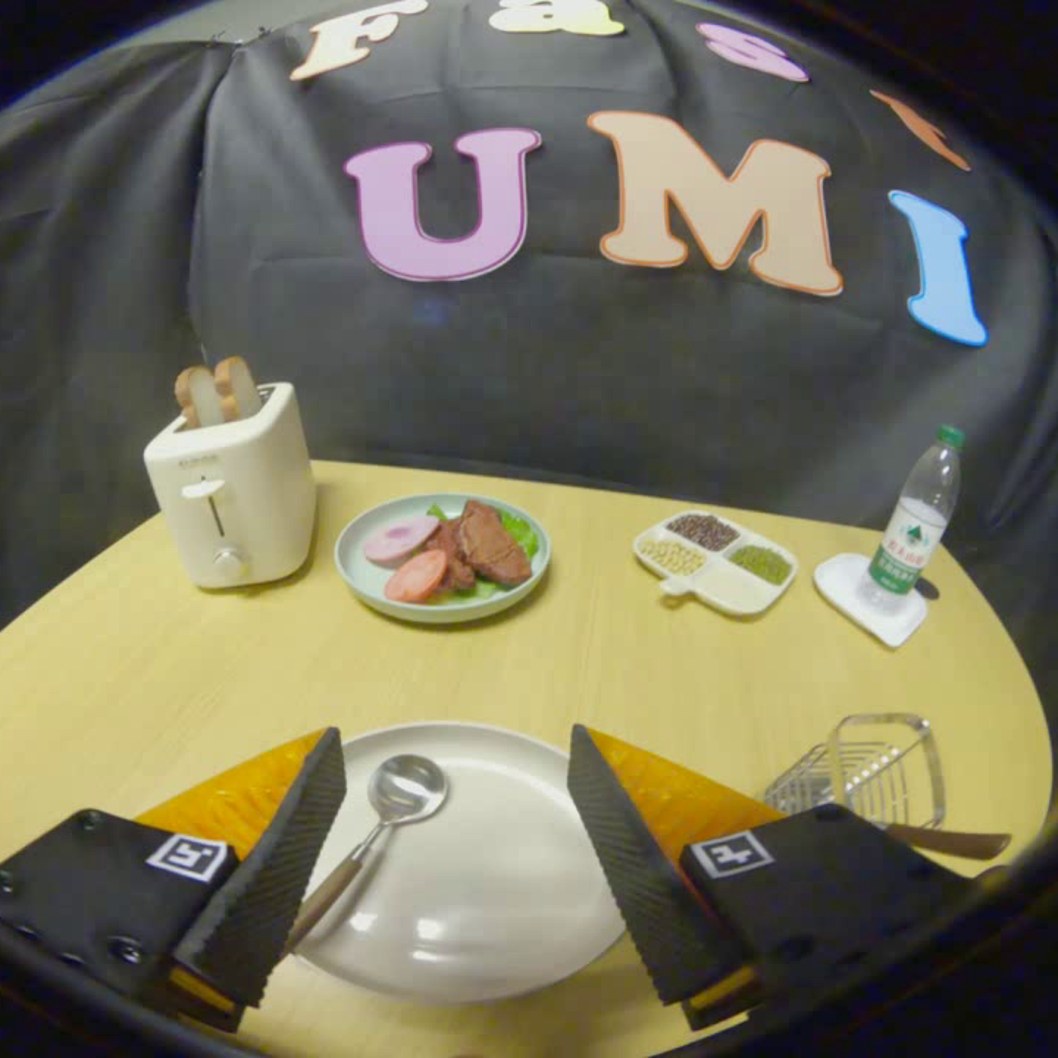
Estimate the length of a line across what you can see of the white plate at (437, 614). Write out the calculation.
True size ≈ 21.4 cm
Edges: (335, 557), (548, 557)
Size in pixels = 548 - 335 = 213 px
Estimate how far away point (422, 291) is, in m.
0.612
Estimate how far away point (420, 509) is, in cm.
55.4
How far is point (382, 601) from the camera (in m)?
0.396
